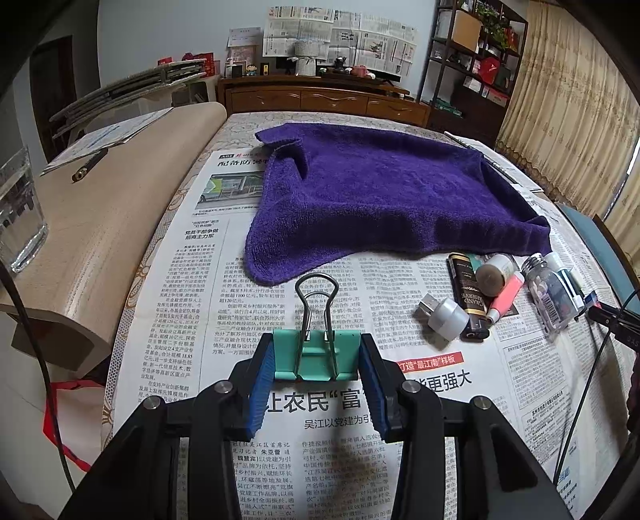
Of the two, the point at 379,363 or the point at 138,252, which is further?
the point at 138,252

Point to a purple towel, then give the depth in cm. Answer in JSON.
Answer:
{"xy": [384, 196], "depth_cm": 23.9}

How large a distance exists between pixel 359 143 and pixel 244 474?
37.5 cm

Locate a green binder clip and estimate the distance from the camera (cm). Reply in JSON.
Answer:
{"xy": [316, 354], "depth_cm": 10.6}

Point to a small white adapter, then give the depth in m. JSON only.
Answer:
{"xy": [448, 316], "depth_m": 0.136}

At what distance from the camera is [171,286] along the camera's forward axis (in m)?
0.155

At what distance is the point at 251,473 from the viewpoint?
0.091 metres

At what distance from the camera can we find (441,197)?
0.257 metres

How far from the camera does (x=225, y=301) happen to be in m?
0.152

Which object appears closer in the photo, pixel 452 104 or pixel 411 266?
pixel 411 266

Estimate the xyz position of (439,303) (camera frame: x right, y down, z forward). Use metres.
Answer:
(0.082, 0.017, 0.150)

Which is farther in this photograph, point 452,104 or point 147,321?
point 452,104

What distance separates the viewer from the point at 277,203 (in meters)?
0.173

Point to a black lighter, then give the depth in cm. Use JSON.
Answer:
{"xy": [468, 296], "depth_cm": 16.1}

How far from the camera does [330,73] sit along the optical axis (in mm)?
1433

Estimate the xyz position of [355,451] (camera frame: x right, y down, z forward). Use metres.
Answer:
(0.020, 0.089, 0.103)

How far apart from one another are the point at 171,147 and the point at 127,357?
245mm

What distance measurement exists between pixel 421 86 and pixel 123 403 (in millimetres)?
2861

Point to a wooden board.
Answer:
(104, 224)

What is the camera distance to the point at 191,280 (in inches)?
6.31

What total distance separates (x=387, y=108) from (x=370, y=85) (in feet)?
0.865

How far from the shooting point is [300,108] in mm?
1646
